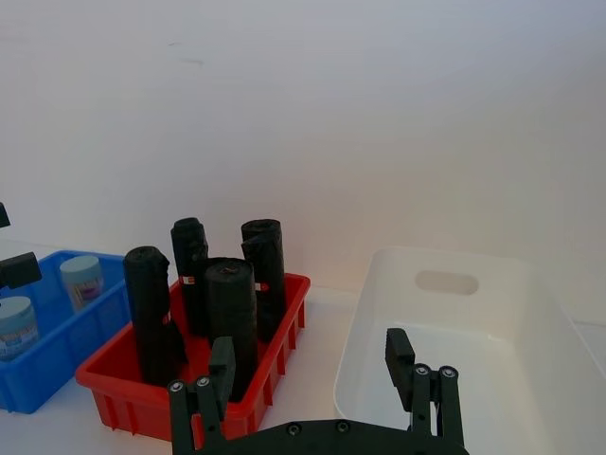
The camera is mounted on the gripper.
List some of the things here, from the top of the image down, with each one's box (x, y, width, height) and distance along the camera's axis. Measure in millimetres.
- black plastic bag roll: [170, 217, 38, 119], 451 mm
- black plastic bag roll: [241, 219, 45, 123], 429 mm
- black plastic bag roll: [123, 246, 64, 141], 395 mm
- white plastic bin: [334, 247, 272, 208], 401 mm
- blue plastic basket: [0, 250, 131, 163], 379 mm
- small jar: [60, 255, 43, 57], 512 mm
- black plastic bag roll: [204, 258, 54, 144], 329 mm
- red plastic basket: [76, 274, 235, 172], 383 mm

